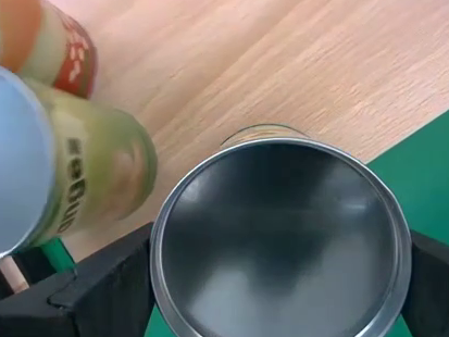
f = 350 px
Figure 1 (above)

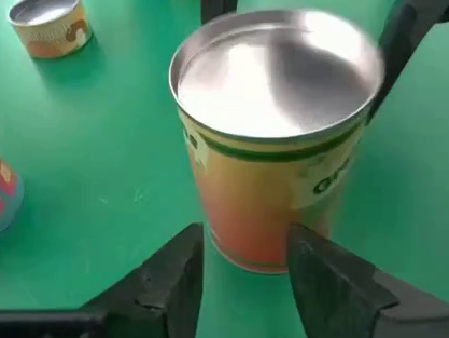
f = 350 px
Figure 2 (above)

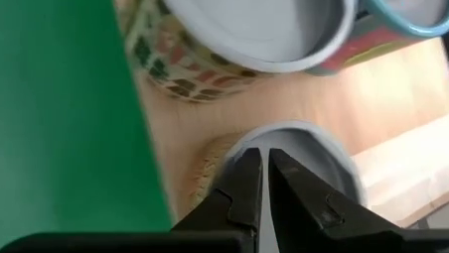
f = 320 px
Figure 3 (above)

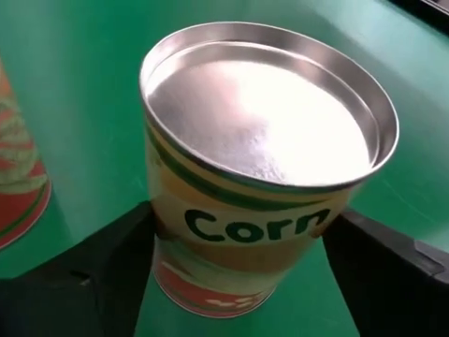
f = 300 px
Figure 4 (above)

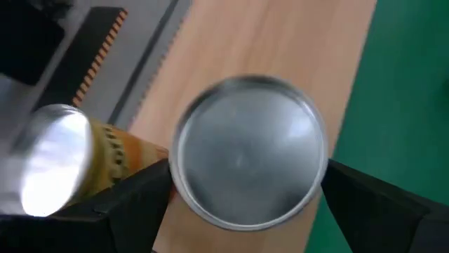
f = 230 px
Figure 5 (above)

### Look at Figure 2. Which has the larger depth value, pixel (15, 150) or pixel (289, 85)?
Pixel (15, 150).

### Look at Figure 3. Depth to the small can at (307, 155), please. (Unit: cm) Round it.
12 cm.

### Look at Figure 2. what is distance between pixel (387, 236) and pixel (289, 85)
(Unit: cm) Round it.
11 cm.

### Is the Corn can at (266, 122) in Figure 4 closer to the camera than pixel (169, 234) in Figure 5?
Yes.

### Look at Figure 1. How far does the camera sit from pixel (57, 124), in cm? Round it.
12 cm.

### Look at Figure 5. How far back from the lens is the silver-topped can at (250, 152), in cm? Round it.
10 cm.

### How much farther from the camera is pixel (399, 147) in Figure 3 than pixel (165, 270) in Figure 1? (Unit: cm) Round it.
9 cm.

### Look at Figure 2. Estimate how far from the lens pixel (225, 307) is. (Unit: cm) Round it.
16 cm.

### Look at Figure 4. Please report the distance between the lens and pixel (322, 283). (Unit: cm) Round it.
16 cm.

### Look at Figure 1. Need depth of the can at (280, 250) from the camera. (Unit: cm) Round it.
9 cm.

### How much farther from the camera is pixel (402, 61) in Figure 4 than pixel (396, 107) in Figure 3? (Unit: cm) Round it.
15 cm.

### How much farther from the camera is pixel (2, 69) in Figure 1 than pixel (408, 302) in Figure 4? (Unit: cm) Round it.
4 cm.

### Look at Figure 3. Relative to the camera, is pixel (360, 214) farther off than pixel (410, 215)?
No.

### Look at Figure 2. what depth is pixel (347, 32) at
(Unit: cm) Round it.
12 cm.

